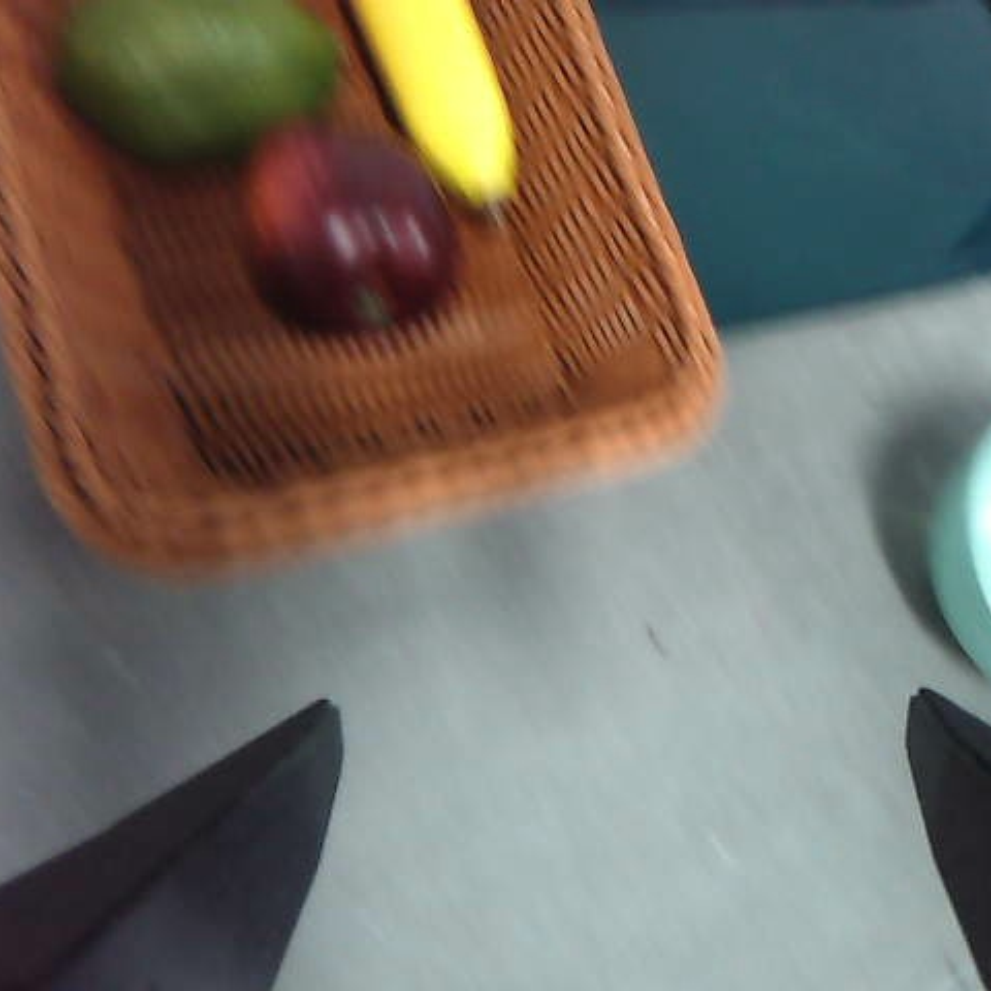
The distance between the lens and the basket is 25.8 centimetres.
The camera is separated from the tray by 43.0 centimetres.
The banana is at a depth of 31.3 centimetres.
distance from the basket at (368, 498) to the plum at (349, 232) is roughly 7.8 centimetres
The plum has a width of 6.0 centimetres.
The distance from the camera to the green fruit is 28.0 centimetres.
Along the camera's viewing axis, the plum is 27.0 centimetres out.
